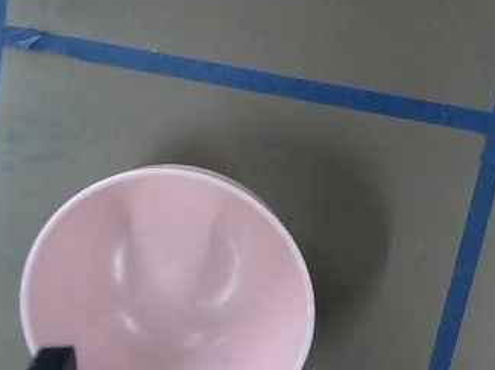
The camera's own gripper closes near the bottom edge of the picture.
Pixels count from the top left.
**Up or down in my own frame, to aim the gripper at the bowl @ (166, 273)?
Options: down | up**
down

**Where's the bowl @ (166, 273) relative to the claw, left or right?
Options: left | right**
left

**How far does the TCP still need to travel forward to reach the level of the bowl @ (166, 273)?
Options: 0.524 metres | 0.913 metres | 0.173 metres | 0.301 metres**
0.173 metres

